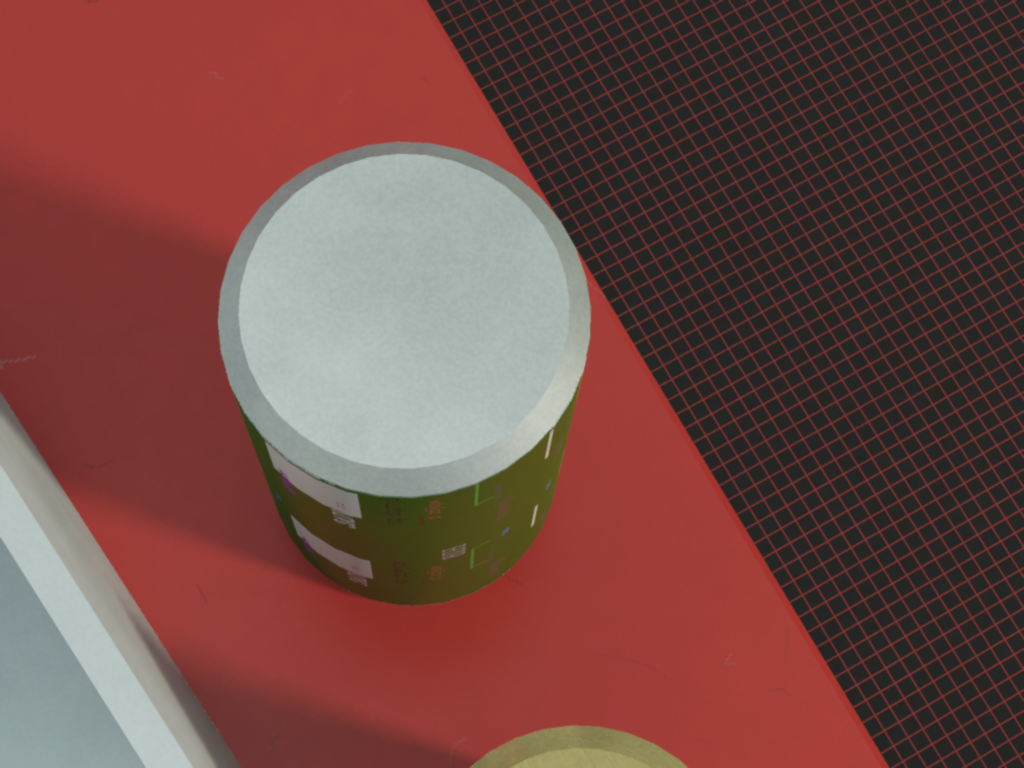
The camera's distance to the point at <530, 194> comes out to 0.36 m.
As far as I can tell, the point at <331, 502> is 0.36 m from the camera.
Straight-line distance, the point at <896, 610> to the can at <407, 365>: 1.07 m.
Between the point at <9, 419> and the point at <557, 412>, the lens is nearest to the point at <557, 412>.
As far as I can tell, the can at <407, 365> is 0.35 m from the camera.
